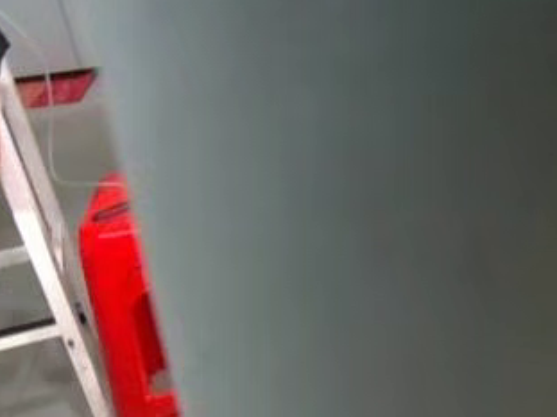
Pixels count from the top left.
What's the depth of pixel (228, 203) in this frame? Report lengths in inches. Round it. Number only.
2
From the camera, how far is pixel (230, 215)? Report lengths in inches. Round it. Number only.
2
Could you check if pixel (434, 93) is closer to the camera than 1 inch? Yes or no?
No
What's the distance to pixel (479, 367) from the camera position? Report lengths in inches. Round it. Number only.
2
